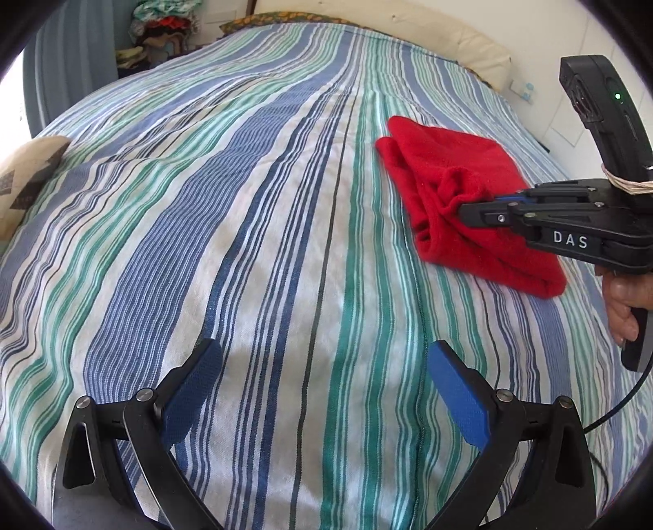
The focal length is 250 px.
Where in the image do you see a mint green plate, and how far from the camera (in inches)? This image doesn't seem to have a mint green plate in it.
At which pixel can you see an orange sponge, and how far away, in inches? I'd need a view that shows the orange sponge, and this one doesn't.
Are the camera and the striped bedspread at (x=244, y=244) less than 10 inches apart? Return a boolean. True
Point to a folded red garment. (x=456, y=191)
